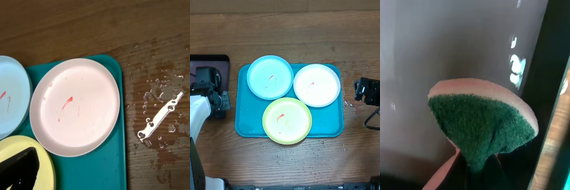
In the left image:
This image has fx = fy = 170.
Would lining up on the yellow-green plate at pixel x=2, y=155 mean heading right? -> No
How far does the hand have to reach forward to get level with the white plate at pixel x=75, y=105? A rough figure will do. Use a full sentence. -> Measured along the approach axis, the fingertips are short of the white plate at pixel x=75, y=105 by 22 centimeters.
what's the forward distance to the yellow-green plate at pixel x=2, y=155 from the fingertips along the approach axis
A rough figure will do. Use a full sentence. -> The remaining forward travel before the fingers are even with the yellow-green plate at pixel x=2, y=155 is 19 centimeters.
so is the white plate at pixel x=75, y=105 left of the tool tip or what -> Yes
